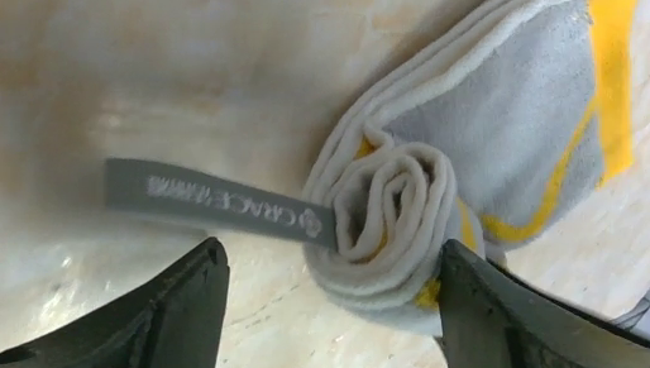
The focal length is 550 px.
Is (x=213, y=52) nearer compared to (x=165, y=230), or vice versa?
(x=213, y=52)

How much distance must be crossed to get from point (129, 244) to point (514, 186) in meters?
0.134

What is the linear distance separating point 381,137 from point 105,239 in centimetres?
7.5

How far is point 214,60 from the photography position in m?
0.121

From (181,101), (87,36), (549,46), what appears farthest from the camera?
(549,46)

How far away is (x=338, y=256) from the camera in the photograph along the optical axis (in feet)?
0.474

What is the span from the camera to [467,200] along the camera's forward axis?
0.188 meters

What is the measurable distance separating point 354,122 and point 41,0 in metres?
0.083

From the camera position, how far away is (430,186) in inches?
5.55

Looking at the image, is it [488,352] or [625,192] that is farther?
[625,192]

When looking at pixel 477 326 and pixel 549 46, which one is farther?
pixel 549 46

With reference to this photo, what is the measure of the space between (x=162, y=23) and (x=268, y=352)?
13.8 cm

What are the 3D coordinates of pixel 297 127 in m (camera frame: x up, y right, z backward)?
(0.015, -0.007, -0.149)

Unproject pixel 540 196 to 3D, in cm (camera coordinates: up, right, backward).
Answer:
(-0.5, 8.5, -21.3)

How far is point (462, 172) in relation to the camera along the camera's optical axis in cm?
17.9

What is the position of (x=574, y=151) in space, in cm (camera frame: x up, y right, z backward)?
(1.3, 9.7, -20.9)

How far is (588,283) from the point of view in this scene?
46.8 cm

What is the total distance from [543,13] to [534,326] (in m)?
0.105

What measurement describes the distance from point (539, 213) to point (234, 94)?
144 mm

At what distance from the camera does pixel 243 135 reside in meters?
0.139

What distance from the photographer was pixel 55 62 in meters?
0.101

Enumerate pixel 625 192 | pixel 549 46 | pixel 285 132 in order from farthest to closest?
pixel 625 192
pixel 549 46
pixel 285 132

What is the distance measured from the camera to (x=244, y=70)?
12.8 cm
